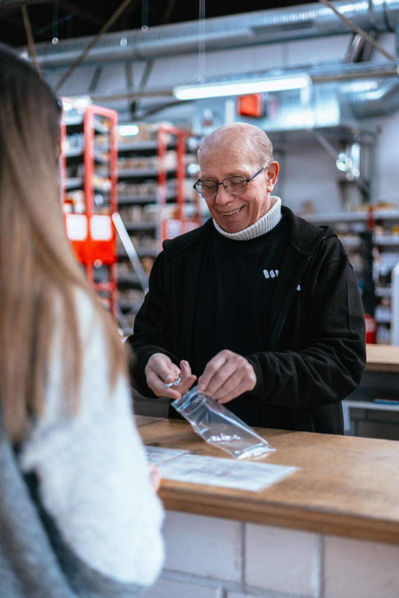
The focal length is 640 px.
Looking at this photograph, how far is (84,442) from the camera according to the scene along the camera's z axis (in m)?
0.79

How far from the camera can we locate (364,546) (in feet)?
3.86

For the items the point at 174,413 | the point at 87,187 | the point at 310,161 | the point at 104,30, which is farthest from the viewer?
the point at 310,161

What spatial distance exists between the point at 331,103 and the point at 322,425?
9.70 meters

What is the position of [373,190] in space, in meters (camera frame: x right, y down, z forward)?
(3.25, -2.03, 11.97)

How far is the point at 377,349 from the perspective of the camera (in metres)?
3.52

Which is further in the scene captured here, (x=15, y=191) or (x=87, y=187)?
(x=87, y=187)

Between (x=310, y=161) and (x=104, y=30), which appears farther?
(x=310, y=161)

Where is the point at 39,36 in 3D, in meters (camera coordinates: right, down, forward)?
(-3.34, -5.49, 13.38)

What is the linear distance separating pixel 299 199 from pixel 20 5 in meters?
7.17

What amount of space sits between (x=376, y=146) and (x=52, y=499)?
39.8 ft

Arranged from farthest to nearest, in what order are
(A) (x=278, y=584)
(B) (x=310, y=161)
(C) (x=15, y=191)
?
(B) (x=310, y=161), (A) (x=278, y=584), (C) (x=15, y=191)

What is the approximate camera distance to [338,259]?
6.46 feet

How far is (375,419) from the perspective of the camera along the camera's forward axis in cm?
316

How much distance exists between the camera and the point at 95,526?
2.63ft

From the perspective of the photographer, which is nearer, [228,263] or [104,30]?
[228,263]

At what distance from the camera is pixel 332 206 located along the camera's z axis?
12.5 m

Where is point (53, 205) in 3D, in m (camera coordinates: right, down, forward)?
(-0.18, -0.12, 0.81)

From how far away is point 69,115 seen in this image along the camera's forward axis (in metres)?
9.03

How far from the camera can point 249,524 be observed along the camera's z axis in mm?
1260

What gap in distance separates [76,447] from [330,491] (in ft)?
1.98

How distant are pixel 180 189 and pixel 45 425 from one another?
1037 centimetres

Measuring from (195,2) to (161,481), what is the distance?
12.6 metres
